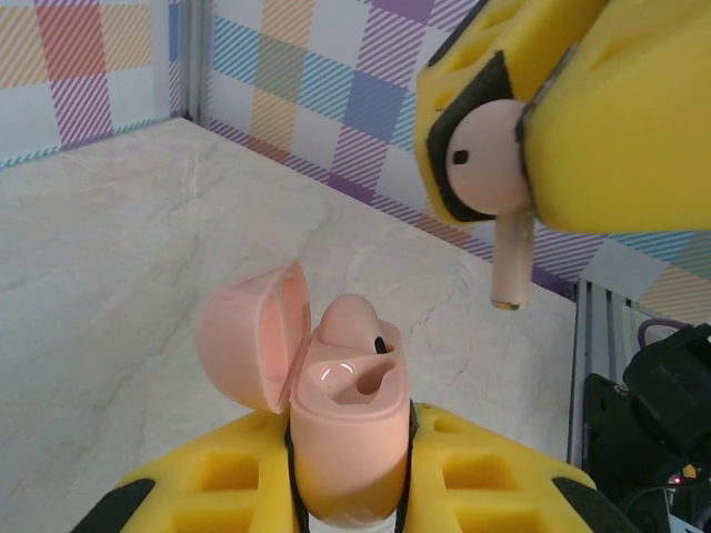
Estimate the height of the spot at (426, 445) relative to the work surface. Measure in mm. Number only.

268

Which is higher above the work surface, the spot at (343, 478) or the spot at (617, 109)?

spot at (617, 109)

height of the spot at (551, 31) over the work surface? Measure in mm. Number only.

323

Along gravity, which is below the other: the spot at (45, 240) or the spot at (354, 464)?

spot at (45, 240)

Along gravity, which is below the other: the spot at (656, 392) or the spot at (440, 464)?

spot at (656, 392)

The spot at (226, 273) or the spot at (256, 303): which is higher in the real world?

spot at (256, 303)

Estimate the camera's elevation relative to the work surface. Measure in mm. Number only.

328

